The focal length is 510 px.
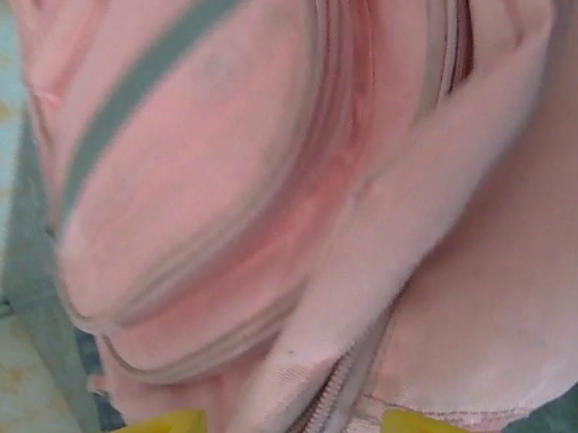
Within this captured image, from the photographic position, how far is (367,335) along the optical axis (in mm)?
129

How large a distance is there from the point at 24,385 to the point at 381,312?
2.842ft

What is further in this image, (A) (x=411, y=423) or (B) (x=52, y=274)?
(B) (x=52, y=274)

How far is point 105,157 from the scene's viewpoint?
224mm

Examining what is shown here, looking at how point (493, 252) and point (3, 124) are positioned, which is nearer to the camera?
point (493, 252)

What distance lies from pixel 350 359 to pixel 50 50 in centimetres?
26.7

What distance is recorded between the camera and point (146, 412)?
0.725 feet

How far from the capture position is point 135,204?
0.212 metres

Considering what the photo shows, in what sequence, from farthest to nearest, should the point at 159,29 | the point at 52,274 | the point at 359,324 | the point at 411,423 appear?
the point at 52,274
the point at 159,29
the point at 359,324
the point at 411,423

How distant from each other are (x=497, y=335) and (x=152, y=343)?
141 millimetres

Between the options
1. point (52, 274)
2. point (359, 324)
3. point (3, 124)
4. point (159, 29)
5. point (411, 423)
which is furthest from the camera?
point (52, 274)

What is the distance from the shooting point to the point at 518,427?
26.4 centimetres

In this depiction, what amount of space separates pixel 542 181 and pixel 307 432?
88 millimetres

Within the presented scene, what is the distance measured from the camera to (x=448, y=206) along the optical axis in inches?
4.74

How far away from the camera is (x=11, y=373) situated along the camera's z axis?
2.692 ft

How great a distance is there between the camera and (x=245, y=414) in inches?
5.22

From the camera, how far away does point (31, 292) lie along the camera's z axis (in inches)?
28.44

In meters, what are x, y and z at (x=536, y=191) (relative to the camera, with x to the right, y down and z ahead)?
(0.063, -0.006, 0.129)

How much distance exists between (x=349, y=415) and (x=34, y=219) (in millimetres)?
624

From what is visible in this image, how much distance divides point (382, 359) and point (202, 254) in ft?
0.254

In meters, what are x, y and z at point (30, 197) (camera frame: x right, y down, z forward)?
(-0.322, -0.023, 0.637)

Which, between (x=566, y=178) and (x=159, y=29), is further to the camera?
(x=159, y=29)

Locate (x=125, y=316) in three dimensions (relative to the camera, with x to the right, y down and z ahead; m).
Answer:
(-0.070, 0.043, 0.219)
